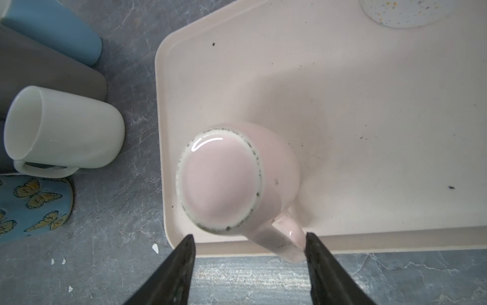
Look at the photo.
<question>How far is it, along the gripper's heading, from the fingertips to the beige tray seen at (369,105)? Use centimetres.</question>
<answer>That'd be 9.8 cm.</answer>
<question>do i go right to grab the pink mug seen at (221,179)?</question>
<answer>No</answer>
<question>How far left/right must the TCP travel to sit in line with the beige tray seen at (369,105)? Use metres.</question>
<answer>0.115 m right, more or less.</answer>
